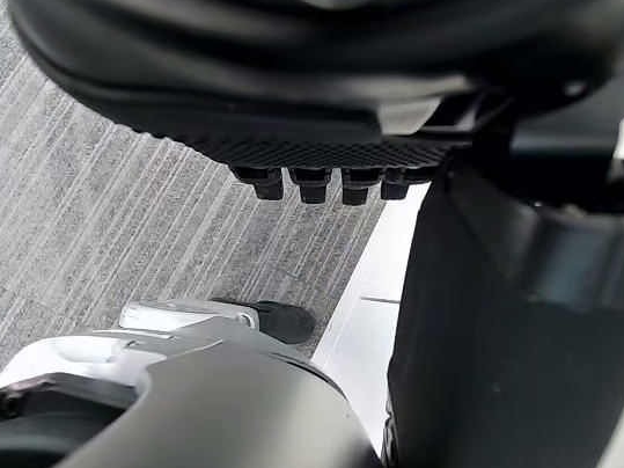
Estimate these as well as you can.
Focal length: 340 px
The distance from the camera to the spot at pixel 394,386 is 7 cm.
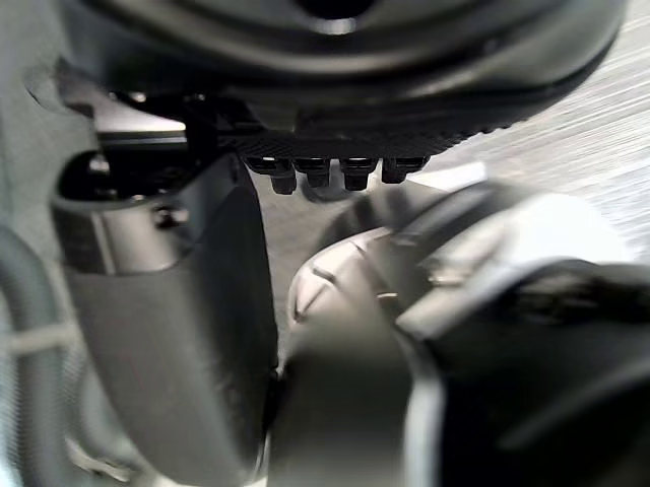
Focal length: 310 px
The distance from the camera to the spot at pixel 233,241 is 6 cm.
